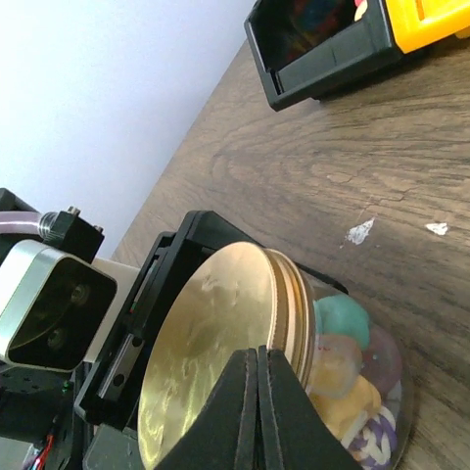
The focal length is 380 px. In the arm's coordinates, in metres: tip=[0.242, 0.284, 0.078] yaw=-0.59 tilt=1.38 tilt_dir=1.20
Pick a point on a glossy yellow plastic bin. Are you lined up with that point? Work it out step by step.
Glossy yellow plastic bin: at (420, 22)
Where the gripper would land if it went straight down: (411, 441)
Offset right in the image ≈ 0.085 m
Offset up in the image ≈ 0.154 m
Image right, in the arm's axes = (cos(yaw), sin(yaw)) = (cos(-0.59), sin(-0.59)) = (0.831, -0.556)
Image up, in the arm's axes = (-sin(yaw), cos(yaw)) = (0.556, 0.831)
Move = offset right × image right + offset up × image up = 0.085 × (0.831, -0.556) + 0.154 × (0.556, 0.831) = (0.156, 0.081) m
Target = tip + move = (0.242, 0.284) + (0.156, 0.081) = (0.398, 0.365) m
Distance to move = √(0.156² + 0.081²) = 0.176 m
Lined up (within 0.02 m)? 0.176 ≥ 0.02, so no
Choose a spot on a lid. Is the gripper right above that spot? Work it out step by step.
Lid: at (235, 294)
Where the gripper would land if it went straight down: (411, 441)
Offset right in the image ≈ -0.019 m
Offset up in the image ≈ 0.040 m
Image right, in the arm's axes = (cos(yaw), sin(yaw)) = (cos(-0.59), sin(-0.59)) = (0.831, -0.556)
Image up, in the arm's axes = (-sin(yaw), cos(yaw)) = (0.556, 0.831)
Move = offset right × image right + offset up × image up = -0.019 × (0.831, -0.556) + 0.040 × (0.556, 0.831) = (0.006, 0.044) m
Target = tip + move = (0.242, 0.284) + (0.006, 0.044) = (0.248, 0.328) m
Distance to move = √(0.006² + 0.044²) = 0.044 m
Lined up (within 0.02 m)? 0.044 ≥ 0.02, so no
